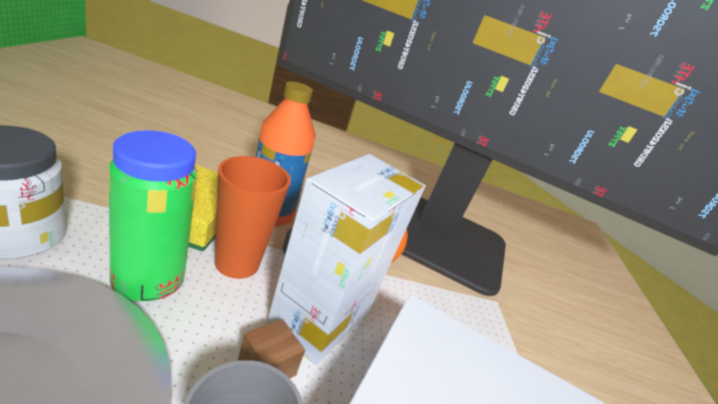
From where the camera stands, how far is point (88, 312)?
33.0 centimetres

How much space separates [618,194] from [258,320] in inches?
17.44

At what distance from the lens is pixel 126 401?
28.4 cm

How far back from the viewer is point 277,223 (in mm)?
522

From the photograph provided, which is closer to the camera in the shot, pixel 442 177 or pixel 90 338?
pixel 90 338

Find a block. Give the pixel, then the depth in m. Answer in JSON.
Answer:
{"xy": [273, 347], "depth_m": 0.327}

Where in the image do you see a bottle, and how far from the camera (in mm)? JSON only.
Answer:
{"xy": [289, 143], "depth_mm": 463}

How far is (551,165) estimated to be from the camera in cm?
51.7

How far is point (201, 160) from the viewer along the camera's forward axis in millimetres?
600

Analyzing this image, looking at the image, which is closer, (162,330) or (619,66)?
(162,330)

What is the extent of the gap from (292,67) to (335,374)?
42.1 centimetres

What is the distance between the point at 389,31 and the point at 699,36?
12.97 inches

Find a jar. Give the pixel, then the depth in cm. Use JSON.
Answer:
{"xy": [150, 213], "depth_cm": 31.5}

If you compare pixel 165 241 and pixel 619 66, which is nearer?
pixel 165 241

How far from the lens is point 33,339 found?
308 millimetres

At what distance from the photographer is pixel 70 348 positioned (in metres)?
0.309

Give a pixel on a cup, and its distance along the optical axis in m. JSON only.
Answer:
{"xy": [247, 212], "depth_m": 0.374}

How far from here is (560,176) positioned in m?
0.518

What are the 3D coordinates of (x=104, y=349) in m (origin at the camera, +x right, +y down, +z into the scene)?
(-0.193, 0.112, 0.312)

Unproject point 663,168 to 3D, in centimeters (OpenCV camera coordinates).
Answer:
(35.0, -3.8, 47.4)

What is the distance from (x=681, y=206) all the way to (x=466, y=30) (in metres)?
0.326
